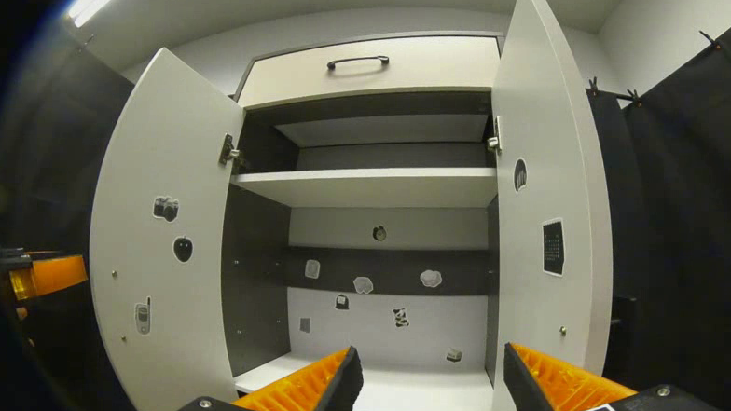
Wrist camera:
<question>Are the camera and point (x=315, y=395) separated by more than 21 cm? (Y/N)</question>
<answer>N</answer>
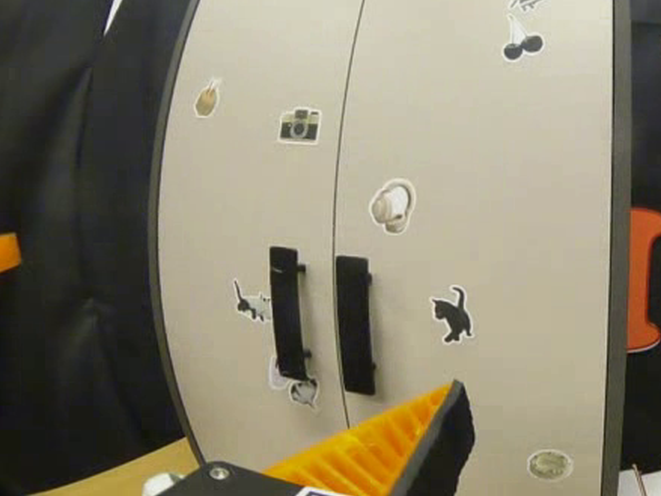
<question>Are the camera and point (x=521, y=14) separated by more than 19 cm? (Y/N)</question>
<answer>Y</answer>
